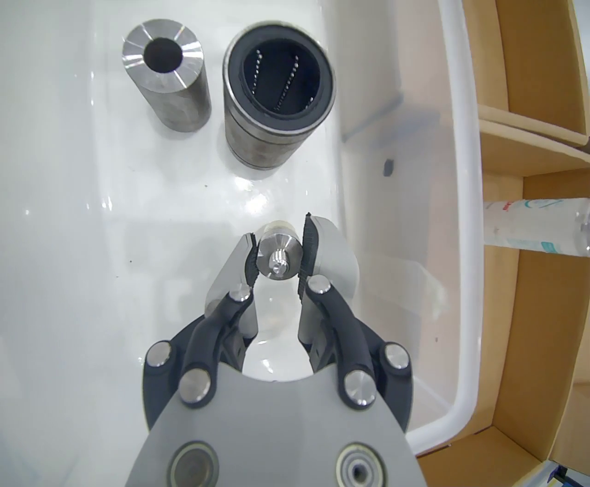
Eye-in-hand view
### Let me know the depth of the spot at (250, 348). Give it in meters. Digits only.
0.17

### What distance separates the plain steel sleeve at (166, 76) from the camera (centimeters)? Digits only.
10

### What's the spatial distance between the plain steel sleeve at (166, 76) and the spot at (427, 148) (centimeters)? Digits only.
13

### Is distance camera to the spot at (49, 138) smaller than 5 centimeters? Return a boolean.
false

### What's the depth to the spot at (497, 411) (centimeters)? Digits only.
24

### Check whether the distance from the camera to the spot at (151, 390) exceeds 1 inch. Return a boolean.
true

